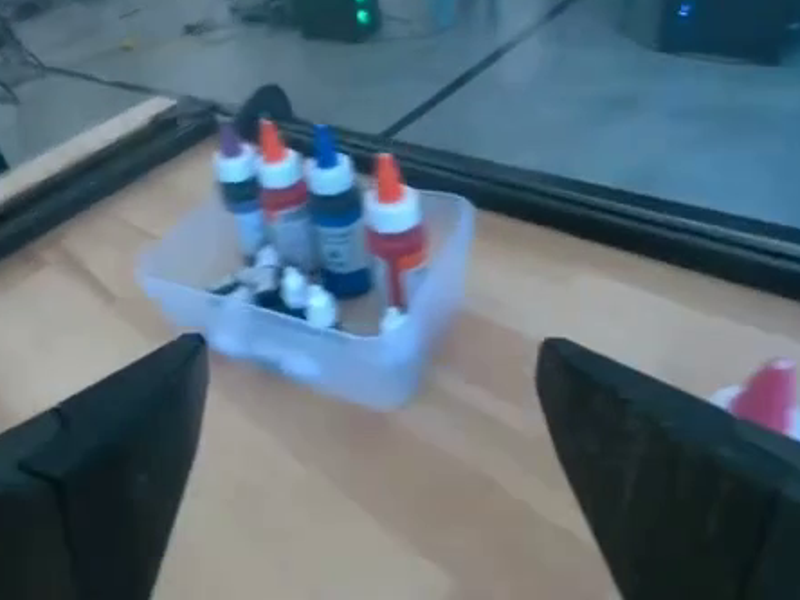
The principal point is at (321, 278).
Input: What is the vector from the point where the gripper's fingertips close together to the bottle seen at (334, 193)? Camera axes: x forward, y left, z up. Unit: millimetres.
Output: (247, 1, 68)
